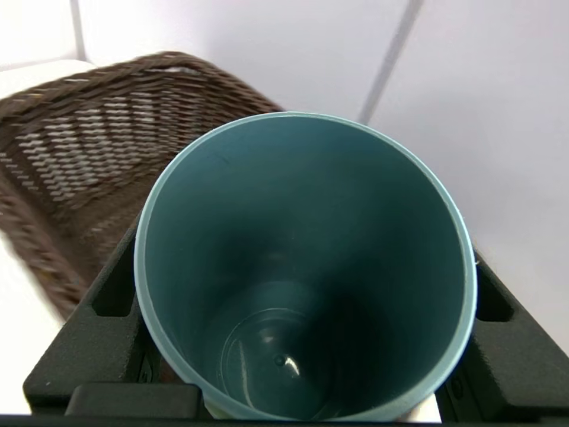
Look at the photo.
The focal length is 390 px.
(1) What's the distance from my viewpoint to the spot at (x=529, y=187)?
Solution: 20.8 centimeters
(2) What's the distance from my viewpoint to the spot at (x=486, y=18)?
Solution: 18.9 centimeters
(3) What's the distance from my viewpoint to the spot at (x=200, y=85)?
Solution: 32.0 centimeters
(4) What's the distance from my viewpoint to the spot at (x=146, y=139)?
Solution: 32.7 centimeters
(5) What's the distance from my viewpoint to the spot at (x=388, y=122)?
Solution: 24.5 centimeters
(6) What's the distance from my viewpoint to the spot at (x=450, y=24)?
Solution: 20.0 centimeters
